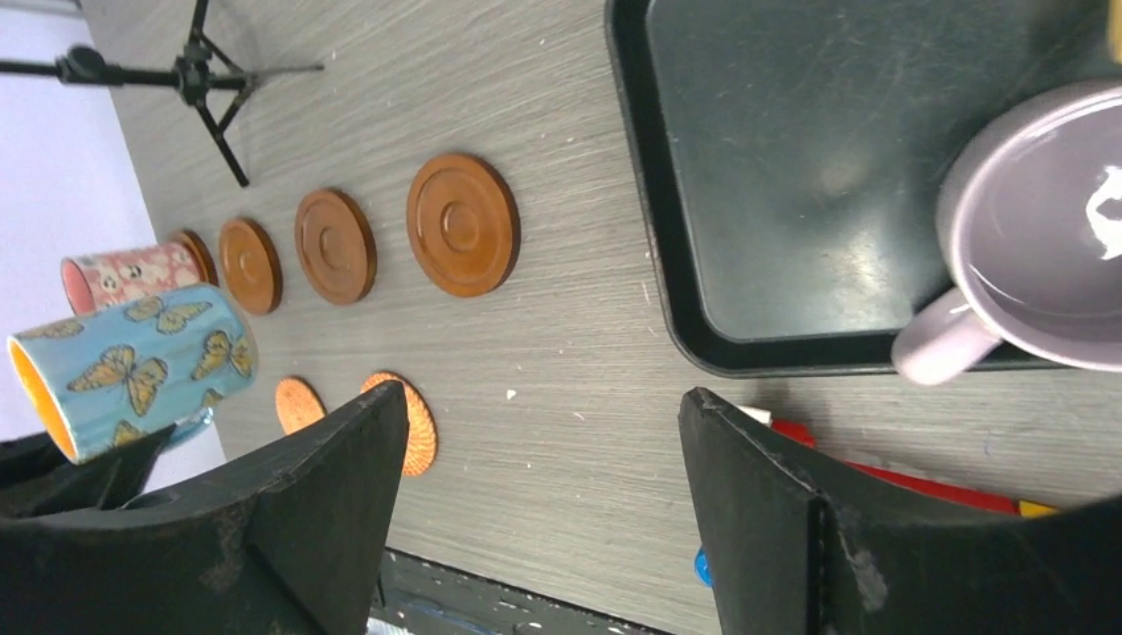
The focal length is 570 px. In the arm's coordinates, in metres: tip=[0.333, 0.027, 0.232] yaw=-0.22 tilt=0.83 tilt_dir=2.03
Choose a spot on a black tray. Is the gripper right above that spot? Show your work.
Black tray: pixel (807, 105)
Spot straight below the gripper: (766, 275)
Error right in the image ≈ 0.013 m
Error up in the image ≈ 0.091 m
Image right, in the arm's axes = (cos(yaw), sin(yaw)) = (cos(-0.22), sin(-0.22)) = (0.976, -0.218)
Image up, in the arm's axes = (-sin(yaw), cos(yaw)) = (0.218, 0.976)
Move = error right × image right + error up × image up = 0.013 × (0.976, -0.218) + 0.091 × (0.218, 0.976) = (0.033, 0.086) m
New position = tip + move = (0.333, 0.027) + (0.033, 0.086) = (0.366, 0.113) m
Distance to move = √(0.033² + 0.086²) = 0.092 m
Lined up (within 0.02 m)? 0.092 ≥ 0.02, so no
